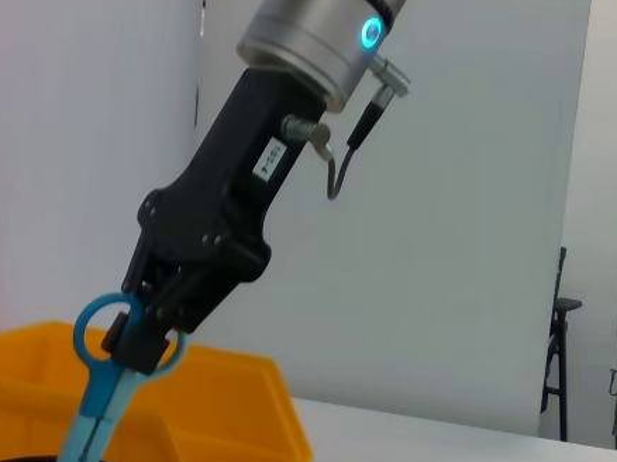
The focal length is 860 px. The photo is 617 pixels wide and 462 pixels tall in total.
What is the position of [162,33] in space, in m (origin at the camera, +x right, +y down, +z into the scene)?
(-0.144, -0.196, 0.863)

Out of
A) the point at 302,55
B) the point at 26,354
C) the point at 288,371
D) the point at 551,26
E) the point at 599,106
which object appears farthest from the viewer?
the point at 599,106

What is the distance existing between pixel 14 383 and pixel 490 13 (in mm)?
586

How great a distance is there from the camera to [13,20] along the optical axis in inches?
24.96

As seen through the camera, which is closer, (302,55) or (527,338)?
(302,55)

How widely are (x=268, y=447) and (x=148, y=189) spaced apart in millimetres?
379

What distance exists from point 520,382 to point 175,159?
1.421ft

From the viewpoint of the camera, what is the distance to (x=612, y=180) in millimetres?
2637

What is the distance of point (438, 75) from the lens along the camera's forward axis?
87.8cm

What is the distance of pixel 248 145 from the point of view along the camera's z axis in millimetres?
397

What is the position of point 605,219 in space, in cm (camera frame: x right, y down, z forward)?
(92.6, -3.8, 265.0)

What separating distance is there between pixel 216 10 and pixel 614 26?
199.4cm

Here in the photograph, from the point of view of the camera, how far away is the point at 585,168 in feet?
8.716

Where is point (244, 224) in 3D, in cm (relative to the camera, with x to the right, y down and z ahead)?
(-3.0, -0.3, 39.8)

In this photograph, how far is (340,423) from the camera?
847mm

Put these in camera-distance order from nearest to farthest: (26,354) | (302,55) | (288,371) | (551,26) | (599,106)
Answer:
(302,55) → (26,354) → (551,26) → (288,371) → (599,106)

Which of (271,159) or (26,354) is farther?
(26,354)

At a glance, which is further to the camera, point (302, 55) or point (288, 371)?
point (288, 371)

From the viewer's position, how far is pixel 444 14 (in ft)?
2.854

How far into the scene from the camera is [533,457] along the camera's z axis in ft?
2.565

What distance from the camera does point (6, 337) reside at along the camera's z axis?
1.976ft

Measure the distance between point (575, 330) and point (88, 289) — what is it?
7.158 ft

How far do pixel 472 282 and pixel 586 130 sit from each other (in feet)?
6.335
